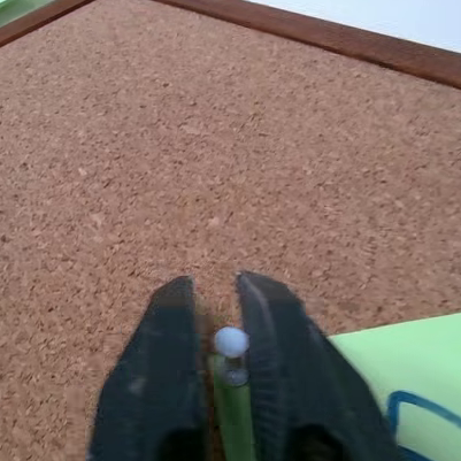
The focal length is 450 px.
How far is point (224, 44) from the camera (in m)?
0.20
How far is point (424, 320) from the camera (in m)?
0.10
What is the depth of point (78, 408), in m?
0.10
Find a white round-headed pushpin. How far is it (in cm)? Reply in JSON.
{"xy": [231, 340], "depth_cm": 8.8}
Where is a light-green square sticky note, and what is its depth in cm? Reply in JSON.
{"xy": [435, 408], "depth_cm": 8.7}
